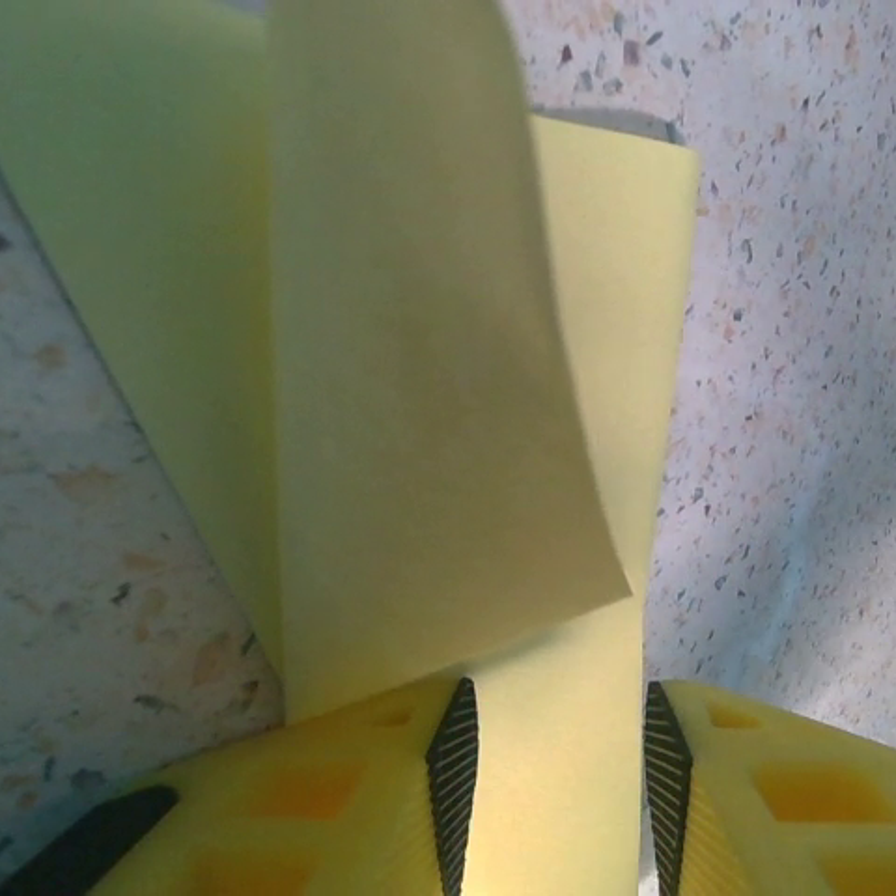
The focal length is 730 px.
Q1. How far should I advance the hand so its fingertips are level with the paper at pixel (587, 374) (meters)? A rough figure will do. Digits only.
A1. 0.02

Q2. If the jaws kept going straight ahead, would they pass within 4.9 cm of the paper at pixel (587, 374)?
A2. Yes.

